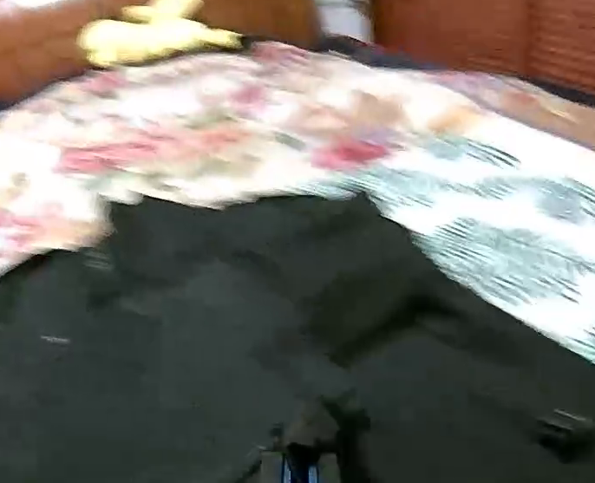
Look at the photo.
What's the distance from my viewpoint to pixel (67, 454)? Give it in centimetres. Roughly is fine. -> 19 cm
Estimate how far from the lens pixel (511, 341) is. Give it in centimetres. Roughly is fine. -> 22 cm
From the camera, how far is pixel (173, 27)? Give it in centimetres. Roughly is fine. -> 153 cm
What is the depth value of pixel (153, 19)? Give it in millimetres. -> 1551 mm
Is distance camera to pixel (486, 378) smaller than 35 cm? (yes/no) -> yes
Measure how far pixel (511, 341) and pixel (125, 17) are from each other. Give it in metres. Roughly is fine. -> 1.64 m
